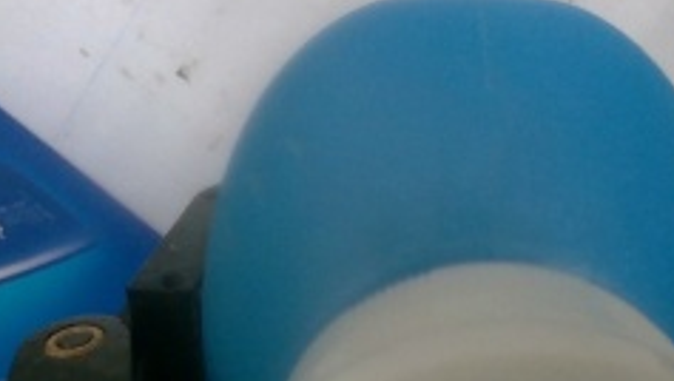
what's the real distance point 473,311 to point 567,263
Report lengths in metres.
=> 0.018 metres.
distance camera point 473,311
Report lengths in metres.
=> 0.061 metres.
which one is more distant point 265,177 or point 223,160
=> Point 223,160.
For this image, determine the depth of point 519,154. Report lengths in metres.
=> 0.076 metres.
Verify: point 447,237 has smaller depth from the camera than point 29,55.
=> Yes.
